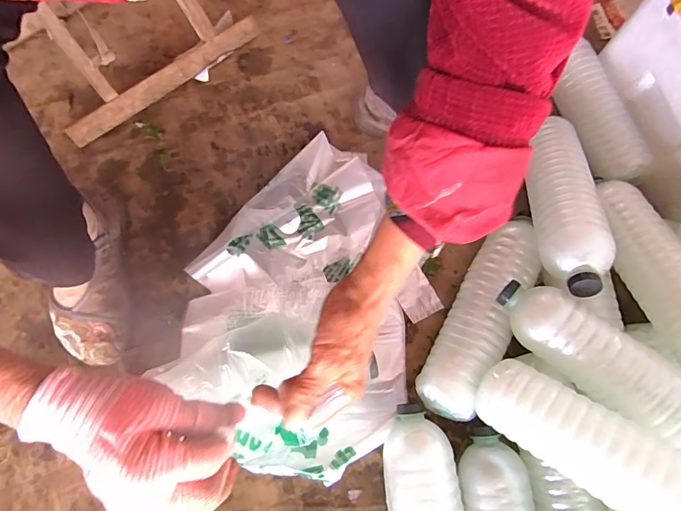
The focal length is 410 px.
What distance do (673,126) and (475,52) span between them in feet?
1.394

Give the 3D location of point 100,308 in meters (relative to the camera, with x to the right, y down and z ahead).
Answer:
(-0.269, 0.060, 0.465)

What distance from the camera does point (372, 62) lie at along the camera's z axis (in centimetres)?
41.9

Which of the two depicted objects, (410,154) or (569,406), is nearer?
(410,154)

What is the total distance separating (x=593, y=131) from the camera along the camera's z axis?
555mm

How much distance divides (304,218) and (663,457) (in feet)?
1.362

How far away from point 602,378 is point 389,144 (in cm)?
30.6

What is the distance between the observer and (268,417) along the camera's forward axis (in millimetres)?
387

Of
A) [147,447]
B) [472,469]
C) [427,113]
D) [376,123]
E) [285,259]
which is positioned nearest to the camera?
[147,447]

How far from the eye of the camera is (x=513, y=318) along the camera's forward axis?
1.431 feet

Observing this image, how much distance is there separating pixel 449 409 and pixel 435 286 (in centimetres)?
15.6

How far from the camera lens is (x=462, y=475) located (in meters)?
0.429

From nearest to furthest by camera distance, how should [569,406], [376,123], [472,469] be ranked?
1. [569,406]
2. [472,469]
3. [376,123]

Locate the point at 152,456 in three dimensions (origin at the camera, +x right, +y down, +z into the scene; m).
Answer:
(-0.106, 0.113, 0.233)

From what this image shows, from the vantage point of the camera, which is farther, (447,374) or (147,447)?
(447,374)

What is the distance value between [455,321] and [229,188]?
1.109 feet

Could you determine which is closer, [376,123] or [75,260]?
[75,260]

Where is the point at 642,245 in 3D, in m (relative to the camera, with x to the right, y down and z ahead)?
(0.332, -0.011, 0.455)

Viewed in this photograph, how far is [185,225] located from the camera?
1.776 feet

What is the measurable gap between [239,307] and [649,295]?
1.487 ft

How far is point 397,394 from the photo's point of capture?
1.572ft

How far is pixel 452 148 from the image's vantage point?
0.832ft

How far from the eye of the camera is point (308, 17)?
0.657 metres
